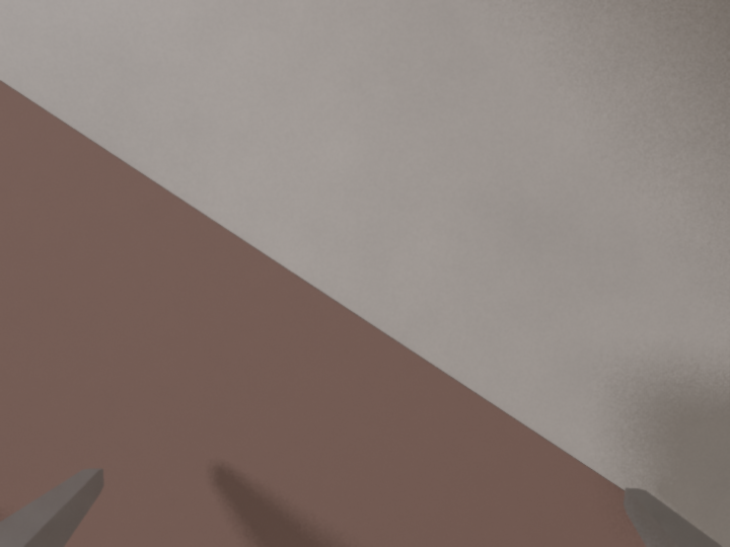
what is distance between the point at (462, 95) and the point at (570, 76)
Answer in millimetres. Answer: 23 millimeters
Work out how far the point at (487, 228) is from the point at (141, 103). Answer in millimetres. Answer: 79 millimeters
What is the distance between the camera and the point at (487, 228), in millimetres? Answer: 143 millimeters
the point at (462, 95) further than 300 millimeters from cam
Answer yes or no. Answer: no
